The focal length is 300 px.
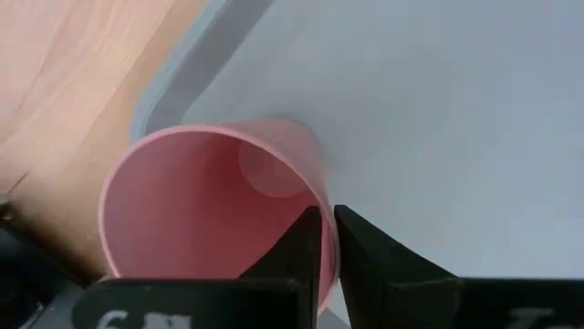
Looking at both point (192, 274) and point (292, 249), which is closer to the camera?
point (292, 249)

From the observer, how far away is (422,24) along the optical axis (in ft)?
0.60

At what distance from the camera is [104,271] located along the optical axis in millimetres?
226

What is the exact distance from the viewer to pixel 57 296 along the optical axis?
8.41 inches

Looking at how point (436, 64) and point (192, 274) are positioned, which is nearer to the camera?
point (192, 274)

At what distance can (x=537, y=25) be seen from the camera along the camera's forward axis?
0.18m

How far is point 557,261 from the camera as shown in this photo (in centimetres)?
22.5

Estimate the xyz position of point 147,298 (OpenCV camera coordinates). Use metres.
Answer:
(-0.018, 0.016, 0.035)

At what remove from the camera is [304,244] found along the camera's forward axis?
0.07m

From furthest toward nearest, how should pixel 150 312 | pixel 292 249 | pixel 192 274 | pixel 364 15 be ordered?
pixel 364 15 → pixel 192 274 → pixel 292 249 → pixel 150 312

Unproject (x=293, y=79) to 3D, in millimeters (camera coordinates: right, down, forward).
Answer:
(-1, -57, 190)

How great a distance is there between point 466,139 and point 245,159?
15.0cm

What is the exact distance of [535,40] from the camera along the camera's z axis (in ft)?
0.60

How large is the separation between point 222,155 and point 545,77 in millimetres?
211

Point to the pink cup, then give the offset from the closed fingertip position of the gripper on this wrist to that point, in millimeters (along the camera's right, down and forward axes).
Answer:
(210,210), offset (-51, 2, 34)

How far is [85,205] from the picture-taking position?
21.3 centimetres

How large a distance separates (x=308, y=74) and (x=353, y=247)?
14.1cm

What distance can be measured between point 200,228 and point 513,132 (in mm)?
209
